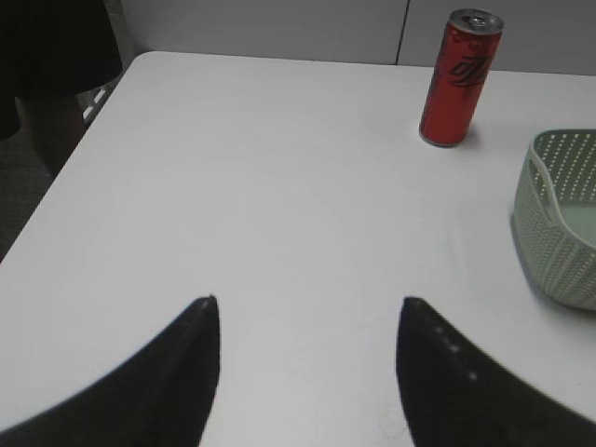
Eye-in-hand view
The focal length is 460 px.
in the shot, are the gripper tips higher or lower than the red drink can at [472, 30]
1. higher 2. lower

2.

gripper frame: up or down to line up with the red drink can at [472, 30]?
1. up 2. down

1.

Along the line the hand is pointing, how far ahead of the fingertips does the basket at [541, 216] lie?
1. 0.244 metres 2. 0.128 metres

1.

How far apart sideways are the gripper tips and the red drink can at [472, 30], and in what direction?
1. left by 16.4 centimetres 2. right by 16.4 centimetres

2.

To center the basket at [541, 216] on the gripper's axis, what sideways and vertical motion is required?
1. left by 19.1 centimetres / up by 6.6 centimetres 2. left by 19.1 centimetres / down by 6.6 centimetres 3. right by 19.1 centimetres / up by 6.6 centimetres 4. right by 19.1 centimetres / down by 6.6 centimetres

4.

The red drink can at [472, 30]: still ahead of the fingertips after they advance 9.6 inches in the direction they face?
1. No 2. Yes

2.

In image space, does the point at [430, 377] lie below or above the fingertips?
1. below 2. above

1.

